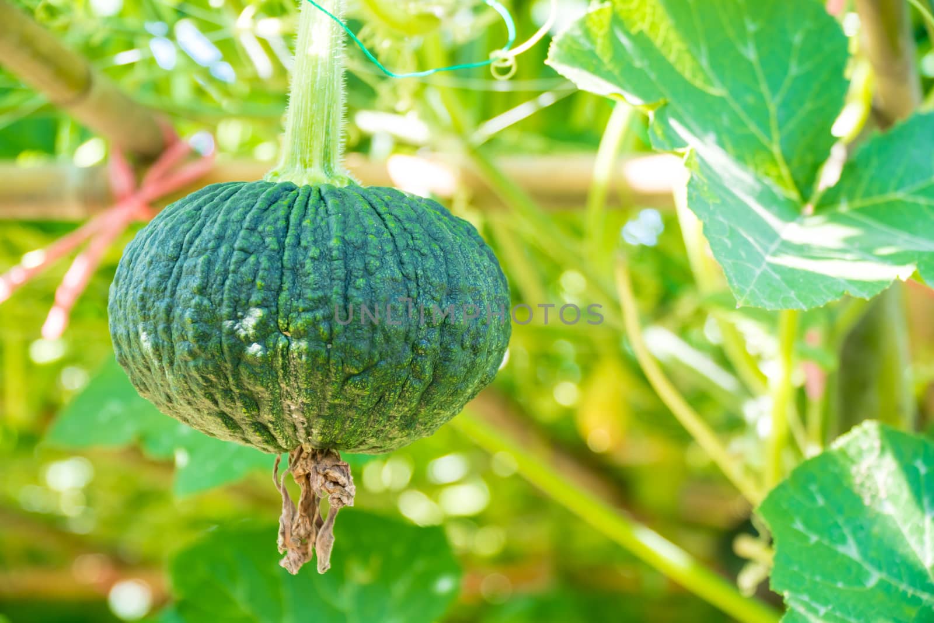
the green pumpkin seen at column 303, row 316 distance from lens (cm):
44.6
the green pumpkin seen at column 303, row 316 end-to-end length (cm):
14.0
